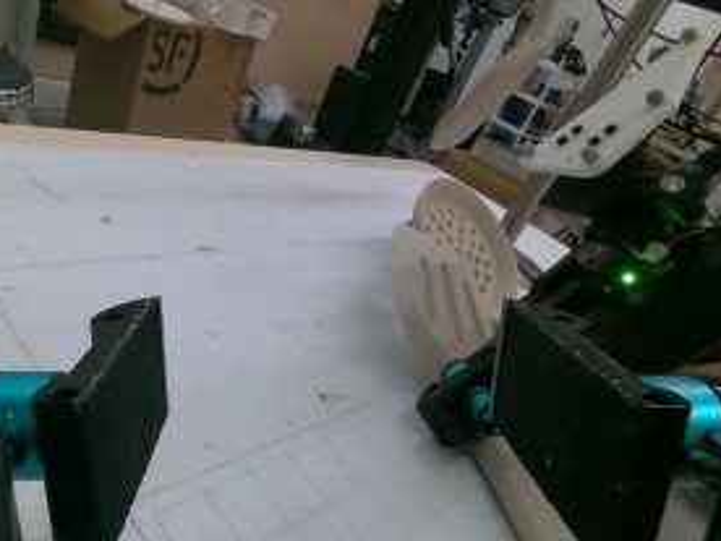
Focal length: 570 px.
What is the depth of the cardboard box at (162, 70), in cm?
183.2
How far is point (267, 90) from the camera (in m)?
2.46
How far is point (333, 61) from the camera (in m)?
3.25
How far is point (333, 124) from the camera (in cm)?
278.4
